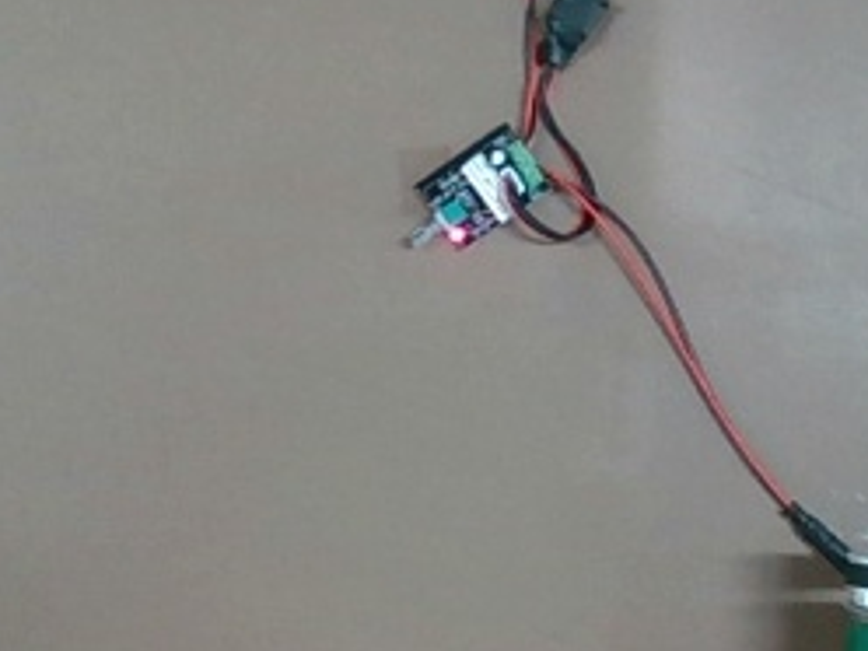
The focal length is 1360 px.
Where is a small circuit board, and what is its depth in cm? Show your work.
Pixel: (470, 197)
Edges: (408, 238), (533, 154)
Size in pixels = √((533 − 408)² + (238 − 154)²) = 151 px
Physical size ≈ 6.6 cm
Distance = focal length × physical size ÷ size in pixels = 1360 × 6.6 ÷ 151 = 59.4 cm
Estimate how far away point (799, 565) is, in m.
0.625
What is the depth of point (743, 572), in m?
0.625
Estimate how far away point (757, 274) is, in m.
0.614
